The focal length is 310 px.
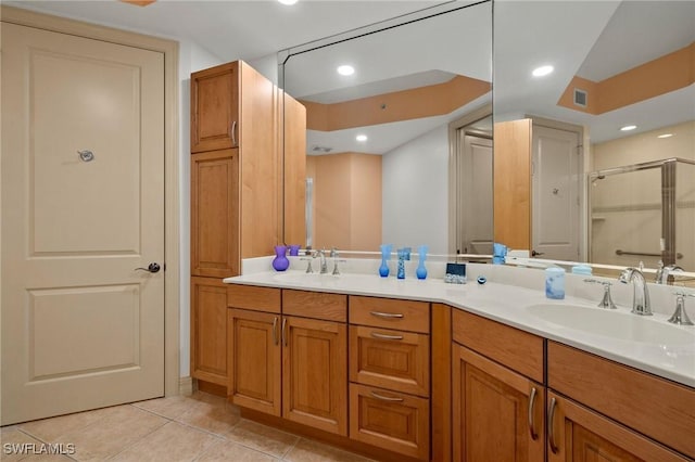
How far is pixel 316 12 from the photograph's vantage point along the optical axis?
1932 mm

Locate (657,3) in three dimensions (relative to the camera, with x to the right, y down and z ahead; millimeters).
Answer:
(1121, -823, 1121)

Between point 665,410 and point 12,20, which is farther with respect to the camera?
point 12,20

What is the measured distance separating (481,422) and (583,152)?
46.4 inches

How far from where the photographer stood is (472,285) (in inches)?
65.6

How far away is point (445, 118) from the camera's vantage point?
1.91m

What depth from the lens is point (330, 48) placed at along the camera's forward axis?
223cm

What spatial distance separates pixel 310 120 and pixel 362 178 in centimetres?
62

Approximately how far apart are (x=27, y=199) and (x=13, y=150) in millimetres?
296

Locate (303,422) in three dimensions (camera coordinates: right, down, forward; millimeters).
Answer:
(-231, 1005, 1625)

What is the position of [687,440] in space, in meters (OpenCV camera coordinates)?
(0.67, 0.41, 0.61)

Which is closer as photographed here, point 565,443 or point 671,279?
point 565,443

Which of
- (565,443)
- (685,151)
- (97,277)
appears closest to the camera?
(565,443)

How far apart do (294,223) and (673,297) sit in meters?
2.04

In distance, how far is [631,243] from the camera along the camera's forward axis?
3.93 feet

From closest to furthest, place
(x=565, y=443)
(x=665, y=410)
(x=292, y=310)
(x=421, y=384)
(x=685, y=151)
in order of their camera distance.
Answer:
(x=665, y=410) → (x=565, y=443) → (x=685, y=151) → (x=421, y=384) → (x=292, y=310)

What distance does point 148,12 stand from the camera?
1.96 m

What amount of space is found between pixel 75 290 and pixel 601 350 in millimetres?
2647

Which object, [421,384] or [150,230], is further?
[150,230]

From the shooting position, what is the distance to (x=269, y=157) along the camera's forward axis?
2.31 meters

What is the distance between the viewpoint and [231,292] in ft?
6.05

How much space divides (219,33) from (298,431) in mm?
2616

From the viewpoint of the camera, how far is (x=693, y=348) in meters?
0.81
